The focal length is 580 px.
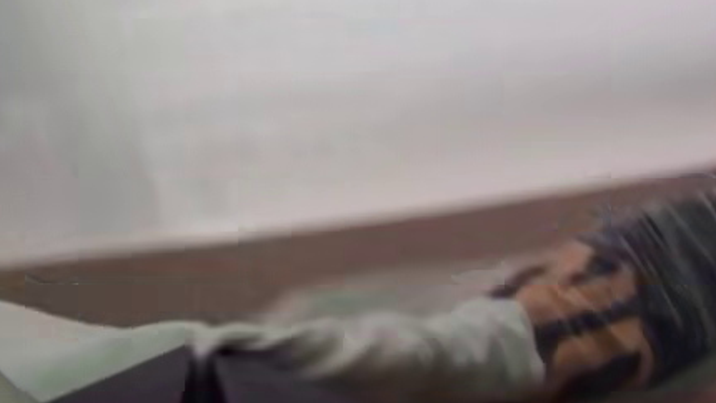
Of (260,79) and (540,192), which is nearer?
(260,79)

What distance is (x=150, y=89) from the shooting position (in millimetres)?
485

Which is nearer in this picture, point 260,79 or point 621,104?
point 260,79

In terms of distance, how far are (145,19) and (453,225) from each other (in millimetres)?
377

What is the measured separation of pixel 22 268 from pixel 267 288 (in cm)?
25.8

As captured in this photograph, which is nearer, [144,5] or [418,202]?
[144,5]

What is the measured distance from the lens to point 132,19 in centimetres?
43.4

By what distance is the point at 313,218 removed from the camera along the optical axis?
0.645 m

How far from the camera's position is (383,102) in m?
0.575

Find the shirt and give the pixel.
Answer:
(422, 348)

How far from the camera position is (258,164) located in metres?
0.586

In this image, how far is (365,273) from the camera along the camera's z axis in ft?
1.857

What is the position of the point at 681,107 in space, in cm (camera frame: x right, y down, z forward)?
(48.9, -13.4, 74.4)

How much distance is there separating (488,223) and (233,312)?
0.293 metres

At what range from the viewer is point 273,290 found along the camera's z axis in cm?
53.8

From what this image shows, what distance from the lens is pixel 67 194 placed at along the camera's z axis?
526mm

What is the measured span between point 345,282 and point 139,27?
0.303 meters

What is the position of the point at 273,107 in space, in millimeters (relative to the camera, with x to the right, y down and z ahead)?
(-79, -90, 542)
